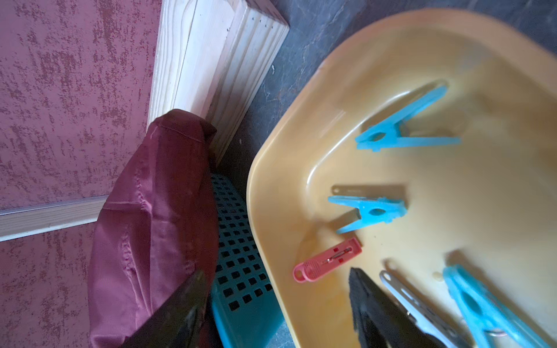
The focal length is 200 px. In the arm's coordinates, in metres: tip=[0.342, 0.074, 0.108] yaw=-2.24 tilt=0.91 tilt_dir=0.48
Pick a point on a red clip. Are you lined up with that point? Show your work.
Red clip: pixel (322, 264)
Going straight down, the gripper lands at: (365, 228)
Gap right in the image ≈ -0.010 m
Gap up in the image ≈ -0.017 m
Image right, in the arm's axes = (cos(yaw), sin(yaw)) = (cos(-2.24), sin(-2.24)) = (-0.620, -0.784)
Image up, in the arm's axes = (-sin(yaw), cos(yaw)) = (0.784, -0.620)
Move = gap right × image right + gap up × image up = -0.010 × (-0.620, -0.784) + (-0.017) × (0.784, -0.620) = (-0.007, 0.018) m
Goal = tip + move = (0.342, 0.074) + (-0.007, 0.018) = (0.335, 0.092) m
Length of the move = √((-0.007)² + 0.018²) = 0.019 m
Lined up (within 0.02 m)? 0.019 < 0.02, so yes
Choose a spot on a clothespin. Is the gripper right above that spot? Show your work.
Clothespin: pixel (381, 137)
Going straight down, the gripper lands at: (365, 228)
Gap right in the image ≈ 0.009 m
Gap up in the image ≈ 0.067 m
Image right, in the arm's axes = (cos(yaw), sin(yaw)) = (cos(-2.24), sin(-2.24)) = (-0.620, -0.784)
Image up, in the arm's axes = (-sin(yaw), cos(yaw)) = (0.784, -0.620)
Move = gap right × image right + gap up × image up = 0.009 × (-0.620, -0.784) + 0.067 × (0.784, -0.620) = (0.047, -0.049) m
Goal = tip + move = (0.342, 0.074) + (0.047, -0.049) = (0.389, 0.025) m
Length of the move = √(0.047² + (-0.049)²) = 0.068 m
Lined up (within 0.02 m)? 0.068 ≥ 0.02, so no
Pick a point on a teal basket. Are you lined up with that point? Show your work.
Teal basket: pixel (244, 305)
Going straight down, the gripper lands at: (365, 228)
Gap right in the image ≈ -0.062 m
Gap up in the image ≈ -0.063 m
Image right, in the arm's axes = (cos(yaw), sin(yaw)) = (cos(-2.24), sin(-2.24)) = (-0.620, -0.784)
Image up, in the arm's axes = (-sin(yaw), cos(yaw)) = (0.784, -0.620)
Move = gap right × image right + gap up × image up = -0.062 × (-0.620, -0.784) + (-0.063) × (0.784, -0.620) = (-0.011, 0.088) m
Goal = tip + move = (0.342, 0.074) + (-0.011, 0.088) = (0.331, 0.162) m
Length of the move = √((-0.011)² + 0.088²) = 0.089 m
Lined up (within 0.02 m)? 0.089 ≥ 0.02, so no
